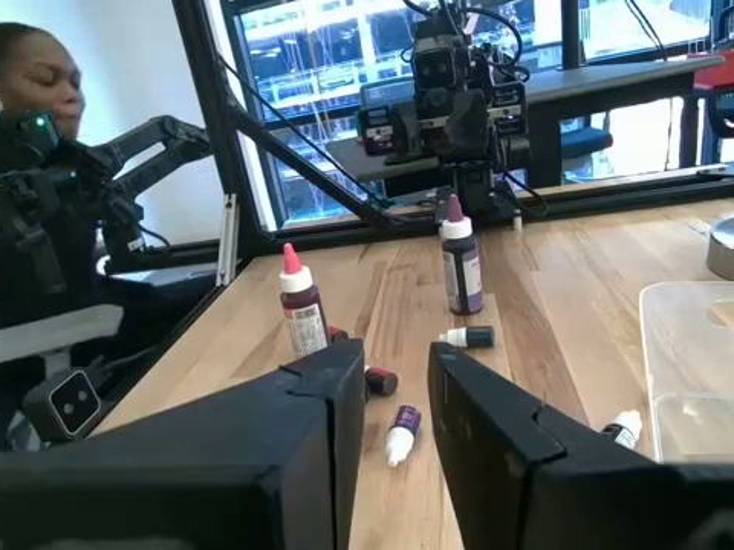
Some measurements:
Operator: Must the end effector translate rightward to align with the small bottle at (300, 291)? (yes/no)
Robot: no
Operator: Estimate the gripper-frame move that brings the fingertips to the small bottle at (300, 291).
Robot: 59 millimetres left, then 103 millimetres down, then 296 millimetres forward
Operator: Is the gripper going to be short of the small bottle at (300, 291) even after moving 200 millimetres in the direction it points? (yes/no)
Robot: yes
